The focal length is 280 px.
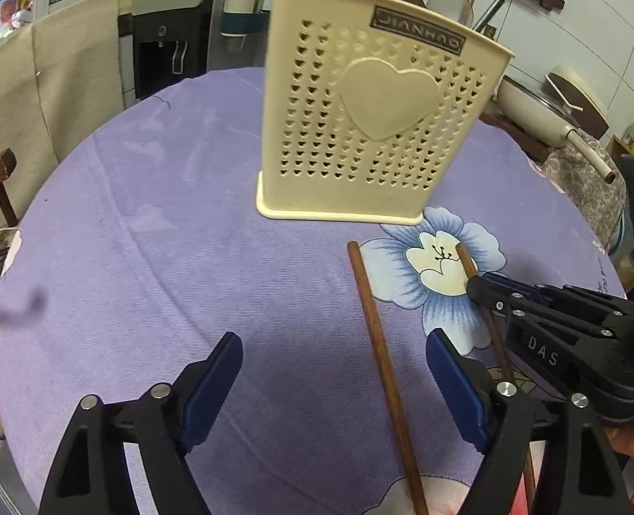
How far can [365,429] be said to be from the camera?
11.8 cm

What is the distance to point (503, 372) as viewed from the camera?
0.473ft

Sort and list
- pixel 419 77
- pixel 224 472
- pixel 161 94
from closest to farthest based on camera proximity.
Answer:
pixel 224 472 → pixel 419 77 → pixel 161 94

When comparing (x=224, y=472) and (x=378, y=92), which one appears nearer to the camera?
(x=224, y=472)

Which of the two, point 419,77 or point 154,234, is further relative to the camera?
point 154,234

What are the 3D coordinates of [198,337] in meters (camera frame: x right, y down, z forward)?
(-0.063, 0.042, 0.135)

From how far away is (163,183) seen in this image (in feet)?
0.670

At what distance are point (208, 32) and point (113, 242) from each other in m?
0.682

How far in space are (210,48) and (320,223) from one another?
0.701 m

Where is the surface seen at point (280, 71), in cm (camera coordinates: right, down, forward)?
(-2.0, -9.3, 11.8)

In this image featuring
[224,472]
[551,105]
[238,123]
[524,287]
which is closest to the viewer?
[224,472]

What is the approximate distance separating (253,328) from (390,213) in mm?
133

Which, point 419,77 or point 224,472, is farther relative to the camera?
point 419,77

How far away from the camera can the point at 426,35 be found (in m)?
0.101

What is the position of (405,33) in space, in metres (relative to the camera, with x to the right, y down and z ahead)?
(0.041, -0.111, 0.101)

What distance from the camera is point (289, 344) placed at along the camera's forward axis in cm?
14.2

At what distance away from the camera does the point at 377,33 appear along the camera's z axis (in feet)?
0.334

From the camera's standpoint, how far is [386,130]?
150 millimetres

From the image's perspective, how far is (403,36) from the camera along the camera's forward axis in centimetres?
10.2

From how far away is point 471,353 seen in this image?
152 millimetres

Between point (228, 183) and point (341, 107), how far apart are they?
115 millimetres

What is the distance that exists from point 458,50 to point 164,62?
0.867 m

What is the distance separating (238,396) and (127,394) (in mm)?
61
